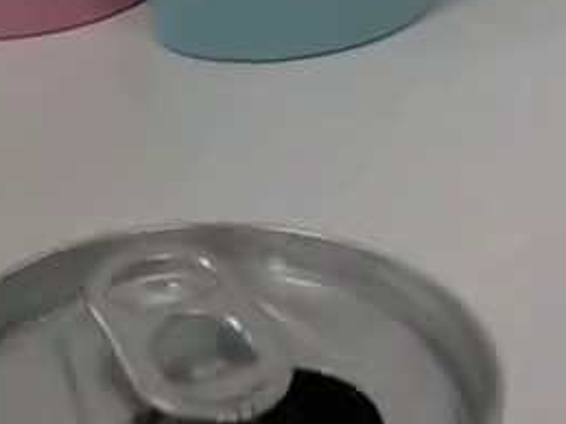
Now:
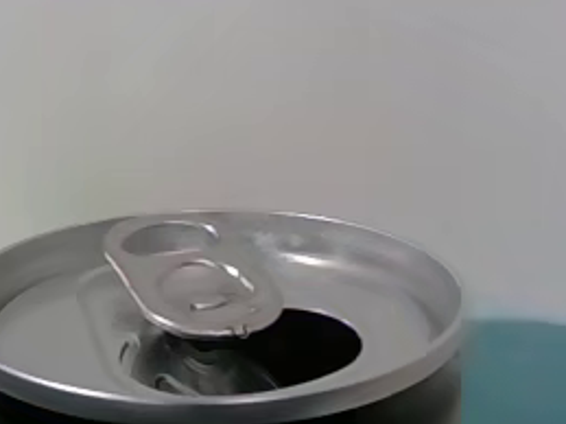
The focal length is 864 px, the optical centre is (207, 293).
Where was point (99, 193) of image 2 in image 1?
out of view
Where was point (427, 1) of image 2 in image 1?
out of view
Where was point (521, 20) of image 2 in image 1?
out of view
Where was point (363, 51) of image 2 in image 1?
out of view
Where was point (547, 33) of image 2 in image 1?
out of view
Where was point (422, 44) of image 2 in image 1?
out of view
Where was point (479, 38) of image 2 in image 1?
out of view
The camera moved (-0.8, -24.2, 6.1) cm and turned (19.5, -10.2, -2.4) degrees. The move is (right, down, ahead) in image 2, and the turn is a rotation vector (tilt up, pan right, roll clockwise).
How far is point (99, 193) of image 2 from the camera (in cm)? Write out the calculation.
Match in image 1: out of view, so can't triangulate
Estimated depth ≈ 61.6 cm
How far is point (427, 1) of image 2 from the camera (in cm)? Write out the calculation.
Match in image 1: out of view, so can't triangulate
Estimated depth ≈ 41.1 cm
